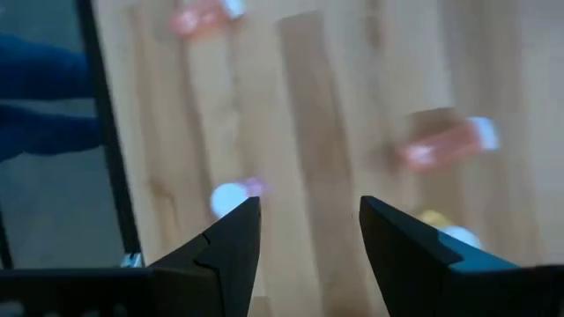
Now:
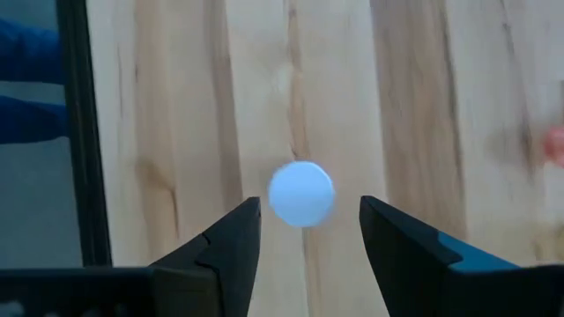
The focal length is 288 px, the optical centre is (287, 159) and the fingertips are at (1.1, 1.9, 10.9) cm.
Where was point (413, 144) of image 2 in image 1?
[318, 159]
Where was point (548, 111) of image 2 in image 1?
[402, 134]
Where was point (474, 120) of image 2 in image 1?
[357, 141]
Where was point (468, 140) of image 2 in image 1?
[354, 154]
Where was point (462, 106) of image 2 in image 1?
[349, 132]
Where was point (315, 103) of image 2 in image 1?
[254, 136]
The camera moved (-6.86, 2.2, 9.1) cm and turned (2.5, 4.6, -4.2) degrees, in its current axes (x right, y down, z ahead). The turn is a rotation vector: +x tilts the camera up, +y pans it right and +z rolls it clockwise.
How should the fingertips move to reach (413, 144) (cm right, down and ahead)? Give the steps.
Same point in image 1: (318, 159)
Lens distortion: small
With the camera's turn undone = (318, 159) rotated by (-2.5, -4.6, 4.2) degrees = (294, 173)
Disparity in x = 294 - 413 = -119 px
Pixels from centre = 294 - 287 = 7 px
Depth = (focal length * move right - pixels from centre * move ahead) / disparity = (288 * (-6.86) - 7 * 9.1) / (-119) = (-1975.68 - 63.7) / (-119) = -2039.38 / (-119) = 17.1 cm
Right of the camera = (x - centre x) * depth / focal length = (413 - 287) * 17.1 / 288 = 7.5 cm
Down from the camera = (y - centre y) * depth / focal length = (144 - 159) * 17.1 / 288 = -0.9 cm
From the fingertips = (right, down, depth) - fingertips = (7.5, -0.9, 17.1) - (1.1, 1.9, 10.9) = (6.4, -2.8, 6.2) cm
Between the fingers? no
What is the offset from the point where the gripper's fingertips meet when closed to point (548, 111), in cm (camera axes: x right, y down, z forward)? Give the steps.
Same point in image 1: (402, 134)
Lens distortion: small
With the camera's turn undone = (402, 134) rotated by (-2.5, -4.6, 4.2) degrees = (377, 155)
Disparity in x = 377 - 548 = -171 px
Pixels from centre = 377 - 287 = 90 px
Depth = (focal length * move right - pixels from centre * move ahead) / disparity = (288 * (-6.86) - 90 * 9.1) / (-171) = (-1975.68 - 819) / (-171) = -2794.68 / (-171) = 16.3 cm
Right of the camera ~ 15.0 cm
Down from the camera ~ -2.8 cm
From the fingertips = (right, down, depth) - fingertips = (15.0, -2.8, 16.3) - (1.1, 1.9, 10.9) = (13.9, -4.7, 5.4) cm
Between the fingers? no
